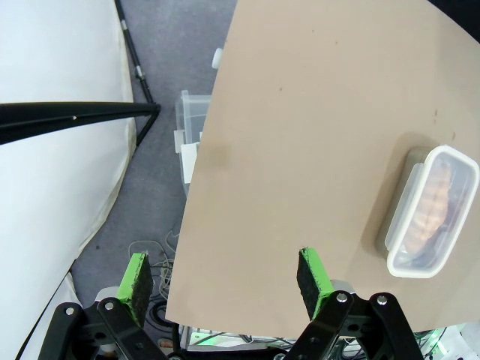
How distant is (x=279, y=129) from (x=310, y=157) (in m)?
0.053

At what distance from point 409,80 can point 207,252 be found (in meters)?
0.373

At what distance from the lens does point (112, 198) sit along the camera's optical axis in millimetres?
1154

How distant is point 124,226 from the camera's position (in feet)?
3.964

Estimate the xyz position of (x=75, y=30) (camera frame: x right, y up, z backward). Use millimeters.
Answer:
(-470, 457, -616)

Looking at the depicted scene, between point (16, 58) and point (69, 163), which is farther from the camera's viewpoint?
point (69, 163)

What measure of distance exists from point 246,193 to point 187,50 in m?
0.895

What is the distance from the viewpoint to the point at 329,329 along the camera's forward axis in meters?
0.079

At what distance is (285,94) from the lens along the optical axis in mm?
309

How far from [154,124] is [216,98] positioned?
33.78 inches

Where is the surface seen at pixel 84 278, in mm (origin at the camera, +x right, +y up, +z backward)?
(-821, -509, -1278)

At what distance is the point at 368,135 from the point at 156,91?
0.940 m

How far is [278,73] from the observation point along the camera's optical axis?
30.1 cm

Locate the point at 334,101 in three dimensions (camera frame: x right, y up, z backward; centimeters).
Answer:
(12.5, 10.6, -31.3)

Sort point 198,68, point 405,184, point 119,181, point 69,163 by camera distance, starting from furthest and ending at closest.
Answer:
point 119,181 > point 198,68 > point 69,163 > point 405,184

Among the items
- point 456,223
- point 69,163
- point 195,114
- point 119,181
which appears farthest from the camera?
point 119,181

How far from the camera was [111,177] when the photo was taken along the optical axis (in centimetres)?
104.6

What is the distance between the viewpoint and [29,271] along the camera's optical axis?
610mm

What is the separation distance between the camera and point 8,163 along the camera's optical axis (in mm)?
412

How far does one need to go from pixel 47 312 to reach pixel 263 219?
1251mm

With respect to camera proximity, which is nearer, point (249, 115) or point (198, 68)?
point (249, 115)

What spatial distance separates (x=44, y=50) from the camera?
0.487 meters

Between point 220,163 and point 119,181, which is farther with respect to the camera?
point 119,181
